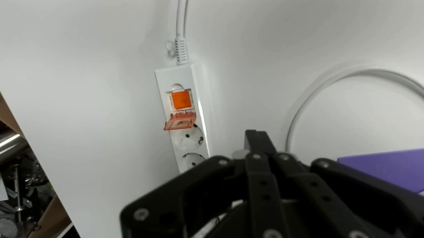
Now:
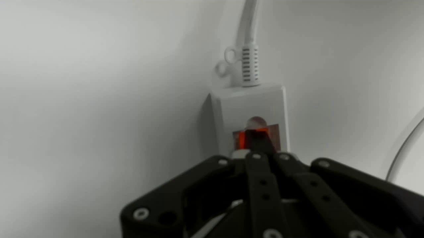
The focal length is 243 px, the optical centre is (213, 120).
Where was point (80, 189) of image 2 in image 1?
[87, 119]
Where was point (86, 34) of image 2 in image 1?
[79, 32]
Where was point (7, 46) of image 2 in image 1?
[46, 41]
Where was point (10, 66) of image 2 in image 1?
[49, 51]
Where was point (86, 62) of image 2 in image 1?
[81, 48]
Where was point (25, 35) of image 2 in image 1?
[53, 35]
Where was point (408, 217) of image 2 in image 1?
on the gripper
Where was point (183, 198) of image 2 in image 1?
on the gripper
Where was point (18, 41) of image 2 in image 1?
[51, 38]
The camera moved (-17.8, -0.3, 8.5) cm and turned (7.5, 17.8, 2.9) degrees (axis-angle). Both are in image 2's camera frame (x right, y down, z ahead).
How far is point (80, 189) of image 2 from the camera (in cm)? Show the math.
Match in image 1: (87, 119)
Lens distortion: small
With the camera's turn undone = (87, 119) rotated by (-7.5, -17.8, -2.9) degrees = (-33, 166)
Parallax in x = -33 - 80 = -113 px
Pixels from centre = -33 - 213 = -246 px
Depth = (focal length * move right - pixels from centre * move ahead) / parallax = (243 * (-17.8) - (-246) * 8.5) / (-113) = (-4325.4 - (-2091)) / (-113) = -2234.4 / (-113) = 19.8 cm
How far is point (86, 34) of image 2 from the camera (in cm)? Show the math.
Match in image 1: (79, 32)
Lens distortion: small
With the camera's turn undone = (79, 32) rotated by (-7.5, -17.8, -2.9) degrees = (-40, 59)
Parallax in x = -40 - 86 = -126 px
Pixels from centre = -40 - 213 = -253 px
Depth = (focal length * move right - pixels from centre * move ahead) / parallax = (243 * (-17.8) - (-253) * 8.5) / (-126) = (-4325.4 - (-2150.5)) / (-126) = -2174.9 / (-126) = 17.3 cm
